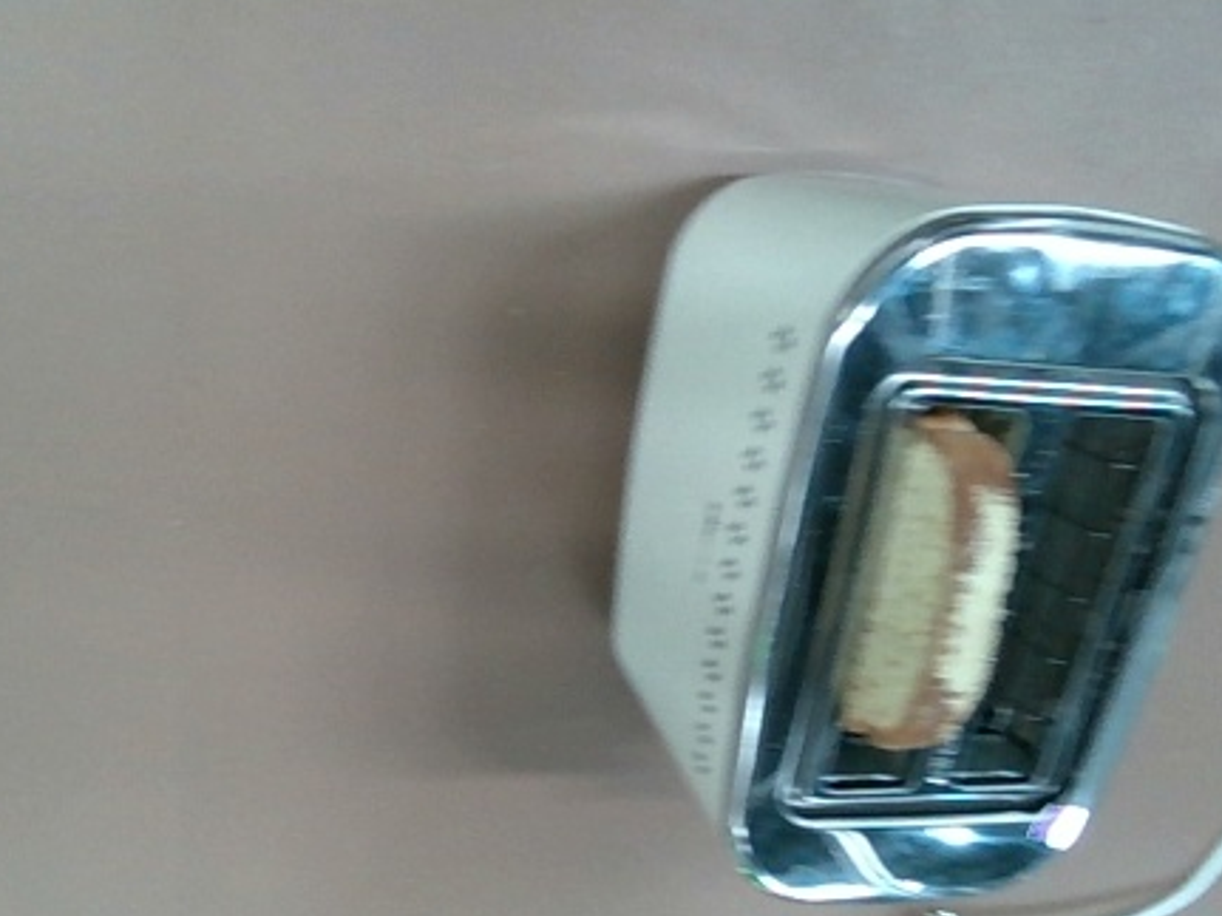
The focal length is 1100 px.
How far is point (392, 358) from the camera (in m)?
0.47
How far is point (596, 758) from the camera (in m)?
0.58
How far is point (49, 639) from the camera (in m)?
0.49
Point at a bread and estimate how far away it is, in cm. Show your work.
Location: (939, 545)
Opposite edges: (899, 748), (966, 417)
Apparent size = √((966 − 899)² + (748 − 417)²) = 338 px
Actual size ≈ 10.4 cm
Depth = focal length × actual size / apparent size = 1100 × 10.4 / 338 = 33.8 cm
